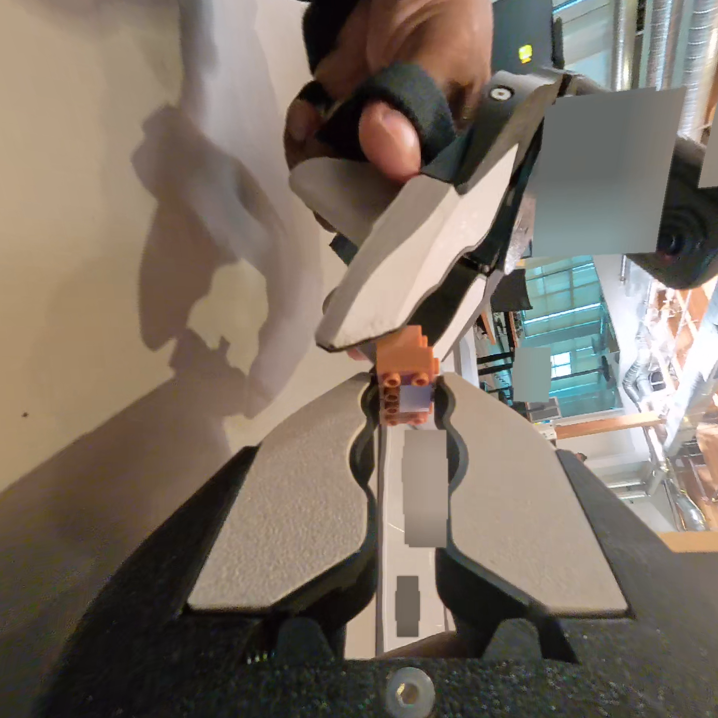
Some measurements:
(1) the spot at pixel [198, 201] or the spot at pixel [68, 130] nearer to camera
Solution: spot at pixel [68, 130]
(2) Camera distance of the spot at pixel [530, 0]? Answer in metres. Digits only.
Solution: 4.3
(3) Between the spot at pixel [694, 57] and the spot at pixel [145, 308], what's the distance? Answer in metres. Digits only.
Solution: 5.4
